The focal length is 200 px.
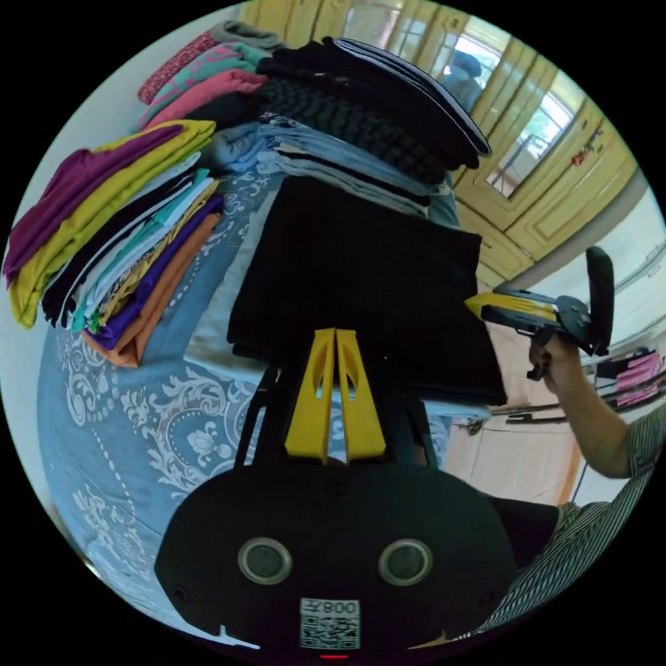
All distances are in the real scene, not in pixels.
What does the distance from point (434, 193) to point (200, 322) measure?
0.831 meters

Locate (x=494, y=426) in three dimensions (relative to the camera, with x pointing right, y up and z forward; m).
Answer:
(1.784, -0.970, 1.625)

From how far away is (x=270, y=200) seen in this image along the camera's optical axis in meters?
0.440

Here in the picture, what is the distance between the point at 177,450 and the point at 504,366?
285.8 cm

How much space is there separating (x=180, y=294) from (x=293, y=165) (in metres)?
0.642

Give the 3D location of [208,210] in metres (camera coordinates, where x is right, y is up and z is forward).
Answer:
(-0.389, 0.396, 0.446)

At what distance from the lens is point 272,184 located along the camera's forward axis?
591 millimetres

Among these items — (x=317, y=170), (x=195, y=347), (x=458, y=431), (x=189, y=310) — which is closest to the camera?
(x=195, y=347)

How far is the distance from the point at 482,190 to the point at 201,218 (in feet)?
6.605

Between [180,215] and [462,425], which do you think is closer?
[180,215]

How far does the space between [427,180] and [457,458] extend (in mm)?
2199

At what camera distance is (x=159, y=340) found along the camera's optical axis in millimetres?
400

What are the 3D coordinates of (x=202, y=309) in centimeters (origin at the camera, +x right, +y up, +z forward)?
(-34.8, 7.8, 44.0)

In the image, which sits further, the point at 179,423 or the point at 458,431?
the point at 458,431

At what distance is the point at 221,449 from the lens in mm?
365

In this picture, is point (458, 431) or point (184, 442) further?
point (458, 431)

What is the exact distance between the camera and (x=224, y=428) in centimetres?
37.9

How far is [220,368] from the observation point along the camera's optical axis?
1.017ft

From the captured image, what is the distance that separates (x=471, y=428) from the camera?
5.176ft

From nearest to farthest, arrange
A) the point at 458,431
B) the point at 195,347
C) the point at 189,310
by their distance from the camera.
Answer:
1. the point at 195,347
2. the point at 189,310
3. the point at 458,431

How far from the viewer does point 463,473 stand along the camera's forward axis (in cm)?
146.5

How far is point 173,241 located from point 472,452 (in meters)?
2.626

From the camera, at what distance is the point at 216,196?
18.20 inches
